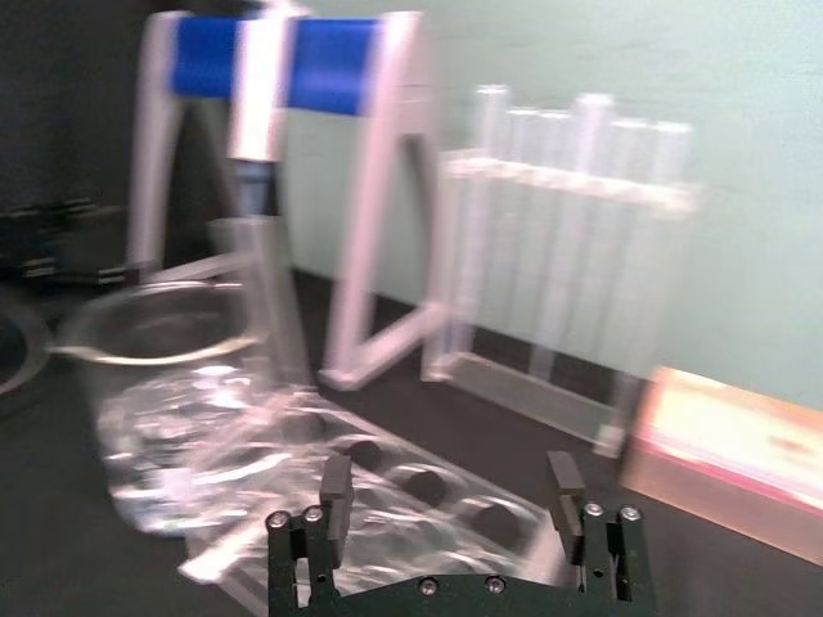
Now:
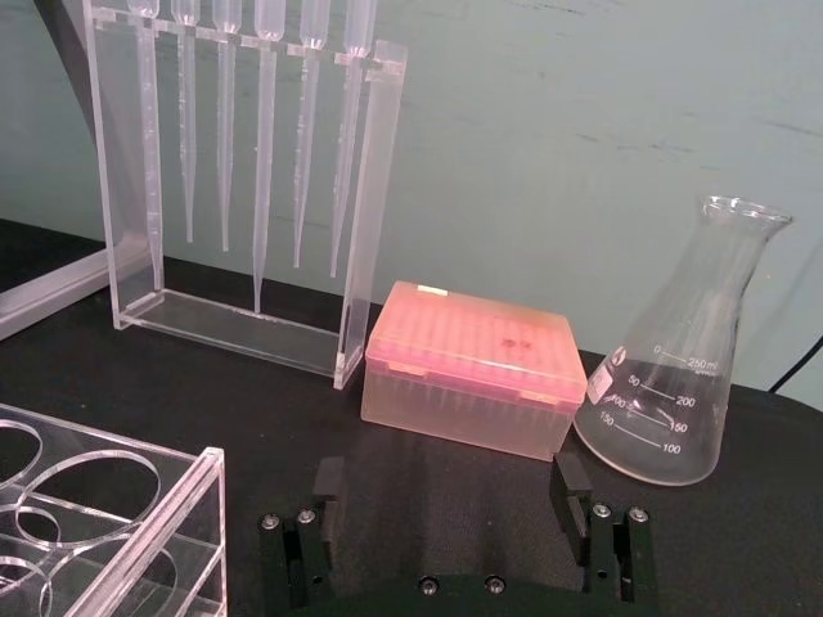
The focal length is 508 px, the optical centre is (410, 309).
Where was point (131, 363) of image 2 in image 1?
[443, 409]
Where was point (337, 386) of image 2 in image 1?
[605, 454]
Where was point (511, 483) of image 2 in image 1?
[775, 577]
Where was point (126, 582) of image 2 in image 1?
hidden
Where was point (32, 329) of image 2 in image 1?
[376, 374]
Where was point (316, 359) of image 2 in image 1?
[583, 425]
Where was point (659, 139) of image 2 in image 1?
out of view
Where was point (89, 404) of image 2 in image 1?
[421, 438]
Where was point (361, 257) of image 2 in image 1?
[636, 350]
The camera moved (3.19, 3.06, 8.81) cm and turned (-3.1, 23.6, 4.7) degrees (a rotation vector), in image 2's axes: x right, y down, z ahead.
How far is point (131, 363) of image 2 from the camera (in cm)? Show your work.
Match in image 1: (443, 409)
Lens distortion: small
Corrected for the turn = (443, 409) rotated by (3.1, -23.6, -4.7) degrees = (235, 391)
Disparity in x = 235 - 131 = 104 px
Pixels from centre = 235 - 410 = -175 px
Depth = (focal length · move right - pixels from centre · move ahead) / disparity = (508 · 3.19 - (-175) · 8.81) / 104 = (1620.52 - (-1541.75)) / 104 = 3162.27 / 104 = 30.4 cm
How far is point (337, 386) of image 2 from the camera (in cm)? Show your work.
Match in image 1: (605, 454)
Lens distortion: small
Corrected for the turn = (605, 454) rotated by (3.1, -23.6, -4.7) degrees = (395, 409)
Disparity in x = 395 - 337 = 58 px
Pixels from centre = 395 - 410 = -15 px
Depth = (focal length · move right - pixels from centre · move ahead) / disparity = (508 · 3.19 - (-15) · 8.81) / 58 = (1620.52 - (-132.15)) / 58 = 1752.67 / 58 = 30.2 cm
